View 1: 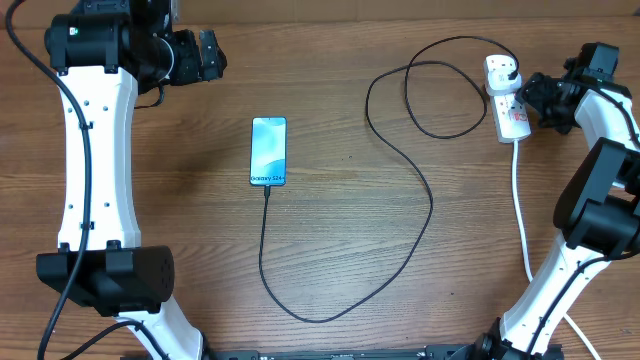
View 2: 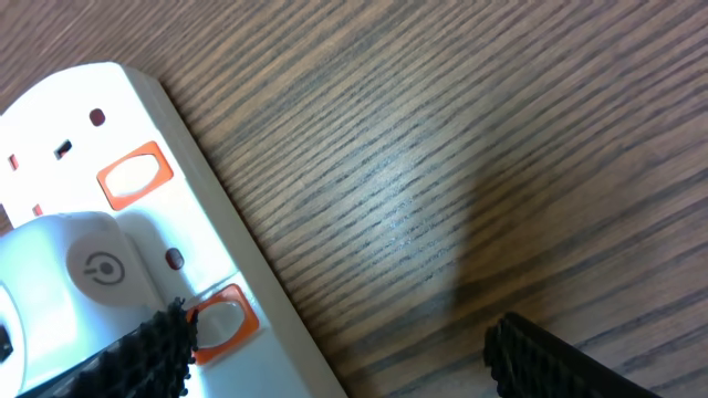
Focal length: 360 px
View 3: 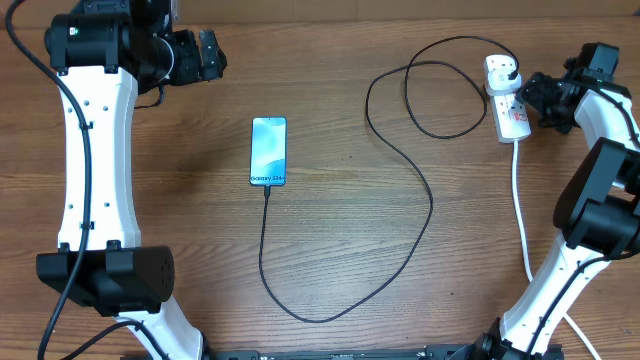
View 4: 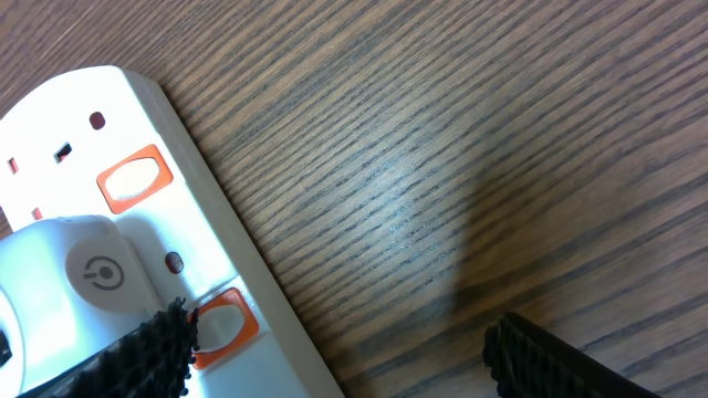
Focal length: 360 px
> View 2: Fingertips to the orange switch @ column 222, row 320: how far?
4.0 centimeters
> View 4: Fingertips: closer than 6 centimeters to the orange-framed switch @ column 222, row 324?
yes
